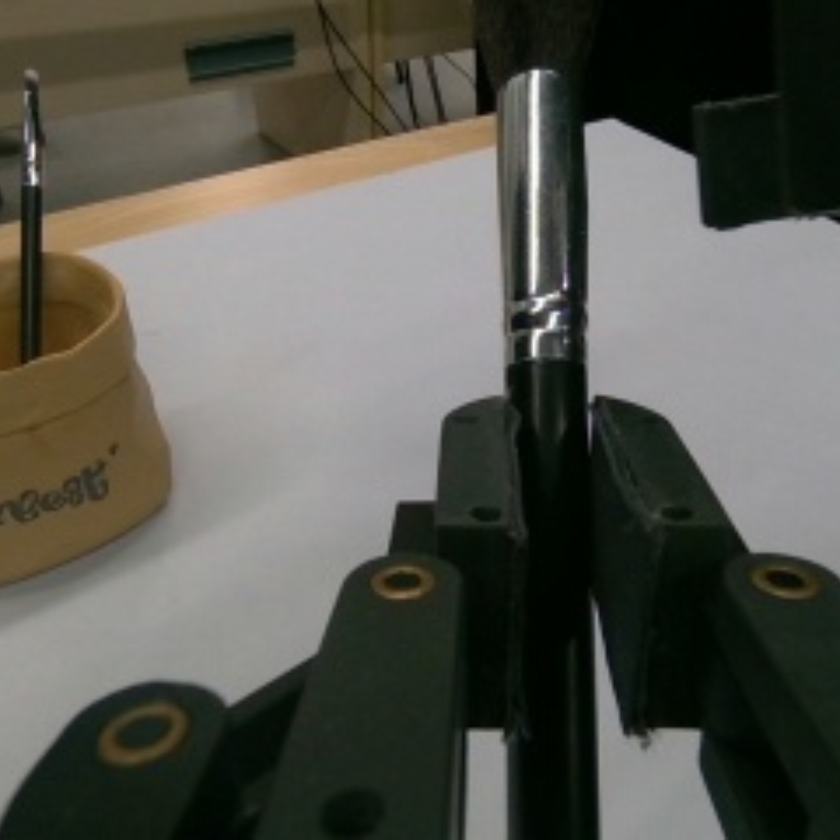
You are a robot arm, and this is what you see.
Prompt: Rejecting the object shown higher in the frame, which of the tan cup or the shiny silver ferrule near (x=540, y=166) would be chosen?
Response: the tan cup

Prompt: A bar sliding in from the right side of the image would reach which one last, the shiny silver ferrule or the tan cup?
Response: the tan cup

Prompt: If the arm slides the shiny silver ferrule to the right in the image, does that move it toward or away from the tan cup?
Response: away from

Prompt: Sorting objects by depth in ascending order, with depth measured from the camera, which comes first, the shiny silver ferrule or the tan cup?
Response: the shiny silver ferrule

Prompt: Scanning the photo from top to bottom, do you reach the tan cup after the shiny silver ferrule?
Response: yes

